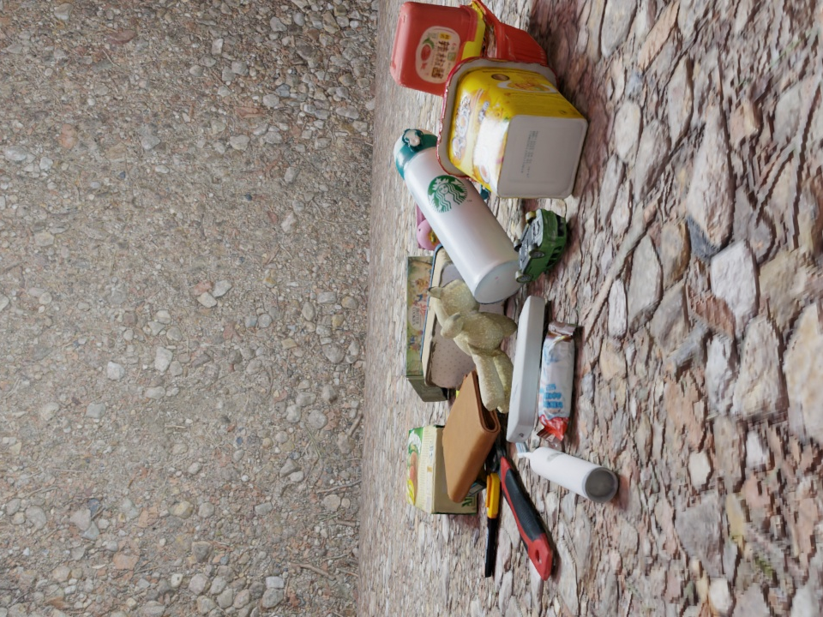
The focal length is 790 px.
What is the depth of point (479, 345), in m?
0.80
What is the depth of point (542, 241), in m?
0.72
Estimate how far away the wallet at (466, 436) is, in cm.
91.5
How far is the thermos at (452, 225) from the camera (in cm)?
86.0
